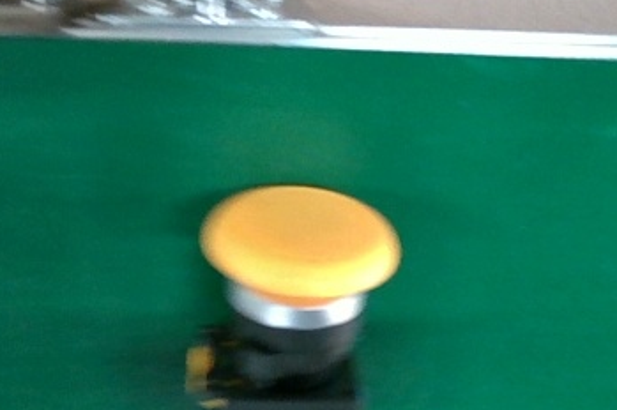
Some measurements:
> What's your best estimate of how long the yellow-capped button at (306,248) is?
A. 46.4 cm
B. 4.4 cm
C. 9.6 cm
D. 21.1 cm
B.
> Can I get the width of the yellow-capped button at (306,248)?
A. 5.7 cm
B. 0.7 cm
C. 2.8 cm
D. 1.4 cm
C.
